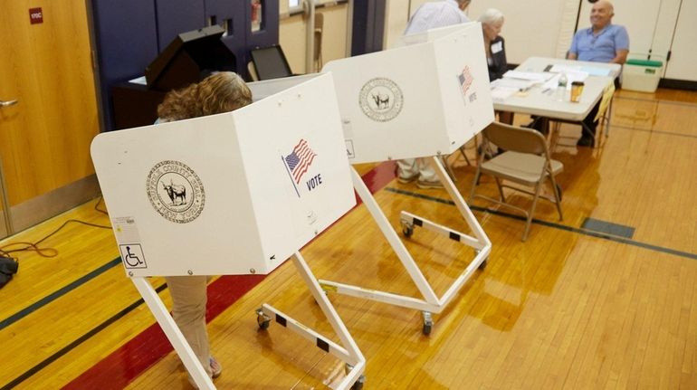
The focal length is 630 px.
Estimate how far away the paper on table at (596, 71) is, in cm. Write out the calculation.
Edge pixels: (582, 69), (611, 72)
Actual size ≈ 26.2 cm
Size in pixels = √((611 - 582)² + (72 - 69)²) = 29 px
Depth = focal length × actual size / size in pixels = 630 × 26.2 / 29 = 569.2 cm
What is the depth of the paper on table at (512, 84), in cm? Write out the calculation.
Edge pixels: (491, 82), (532, 84)
Actual size ≈ 33.5 cm
Size in pixels = √((532 - 491)² + (84 - 82)²) = 41 px
Depth = focal length × actual size / size in pixels = 630 × 33.5 / 41 = 514.8 cm
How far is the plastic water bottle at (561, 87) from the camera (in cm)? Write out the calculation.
Edge pixels: (564, 73), (562, 100)
Actual size ≈ 21.5 cm
Size in pixels = √((564 - 562)² + (100 - 73)²) = 27 px
Depth = focal length × actual size / size in pixels = 630 × 21.5 / 27 = 501.7 cm
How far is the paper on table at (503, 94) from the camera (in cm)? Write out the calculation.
Edge pixels: (491, 94), (518, 90)
Actual size ≈ 21.6 cm
Size in pixels = √((518 - 491)² + (94 - 90)²) = 27 px
Depth = focal length × actual size / size in pixels = 630 × 21.6 / 27 = 504.0 cm
